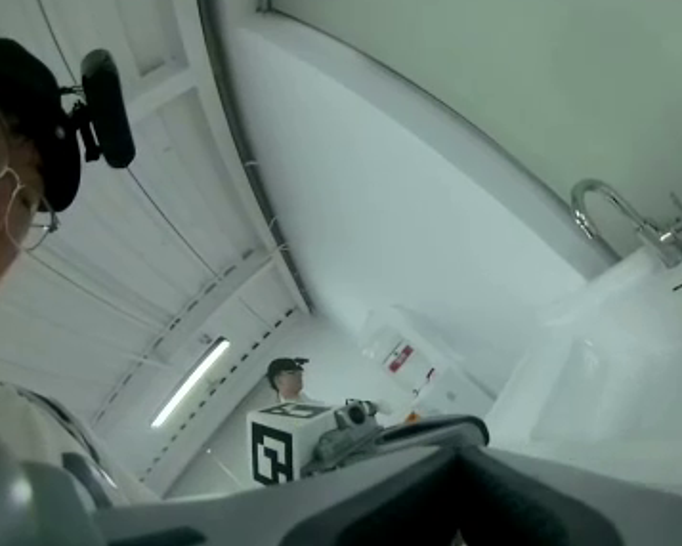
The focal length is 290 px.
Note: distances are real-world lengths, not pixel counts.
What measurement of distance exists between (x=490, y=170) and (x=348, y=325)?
3270 mm

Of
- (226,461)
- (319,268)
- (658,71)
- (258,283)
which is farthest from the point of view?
(226,461)

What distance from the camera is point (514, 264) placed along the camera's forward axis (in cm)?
78.3

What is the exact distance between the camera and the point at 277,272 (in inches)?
155.01

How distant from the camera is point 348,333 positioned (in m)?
4.324

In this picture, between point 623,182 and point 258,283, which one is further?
point 258,283

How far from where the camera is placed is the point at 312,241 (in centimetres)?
246.6

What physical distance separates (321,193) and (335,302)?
1979mm

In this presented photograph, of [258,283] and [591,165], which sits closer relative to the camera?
[591,165]

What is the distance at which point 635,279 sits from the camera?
0.415m

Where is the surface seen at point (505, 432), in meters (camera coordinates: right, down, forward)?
(0.364, 0.383, 0.539)

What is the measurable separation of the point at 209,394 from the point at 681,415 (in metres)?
5.532

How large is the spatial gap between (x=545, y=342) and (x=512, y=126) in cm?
64.7

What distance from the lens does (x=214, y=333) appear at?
3840mm

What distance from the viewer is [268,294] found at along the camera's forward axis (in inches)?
164.82

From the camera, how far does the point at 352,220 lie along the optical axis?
156.2 centimetres

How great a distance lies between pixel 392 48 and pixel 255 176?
183.3 cm

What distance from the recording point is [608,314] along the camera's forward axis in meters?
0.462

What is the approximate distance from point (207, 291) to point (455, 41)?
125.36 inches

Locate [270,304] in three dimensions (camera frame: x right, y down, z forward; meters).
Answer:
(-1.036, 0.444, 4.411)

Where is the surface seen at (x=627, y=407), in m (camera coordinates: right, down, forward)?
(0.557, 0.276, 0.348)

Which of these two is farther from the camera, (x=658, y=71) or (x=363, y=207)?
(x=363, y=207)

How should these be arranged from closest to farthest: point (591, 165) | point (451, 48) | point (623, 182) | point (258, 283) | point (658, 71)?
point (658, 71) → point (623, 182) → point (591, 165) → point (451, 48) → point (258, 283)
